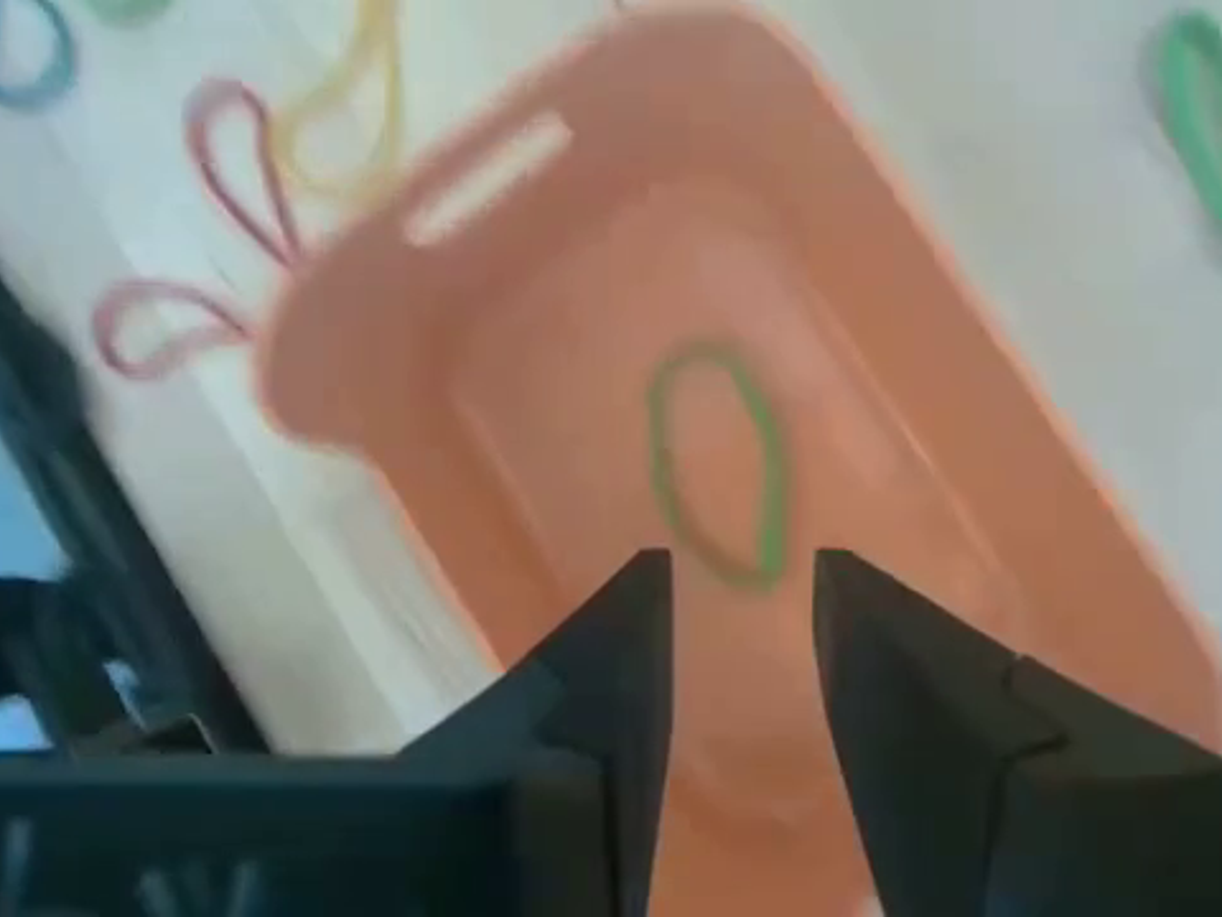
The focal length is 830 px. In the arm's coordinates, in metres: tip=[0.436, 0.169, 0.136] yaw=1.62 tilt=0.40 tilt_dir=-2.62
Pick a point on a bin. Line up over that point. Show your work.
Bin: at (856, 510)
Going straight down, the gripper lands at: (768, 515)
Offset right in the picture ~ 0.025 m
Offset up in the picture ~ 0.002 m
Picture right, in the arm's axes = (cos(yaw), sin(yaw)) = (cos(1.62), sin(1.62)) = (-0.049, 0.999)
Picture up, in the arm's axes = (-sin(yaw), cos(yaw)) = (-0.999, -0.049)
Move = offset right * picture right + offset up * picture up = 0.025 * (-0.049, 0.999) + 0.002 * (-0.999, -0.049) = (-0.003, 0.025) m
New position = tip + move = (0.436, 0.169) + (-0.003, 0.025) = (0.433, 0.194) m
Distance to move = sqrt((-0.003)**2 + 0.025**2) = 0.025 m
Lined up before the move (within 0.02 m)? 0.025 >= 0.02, so no
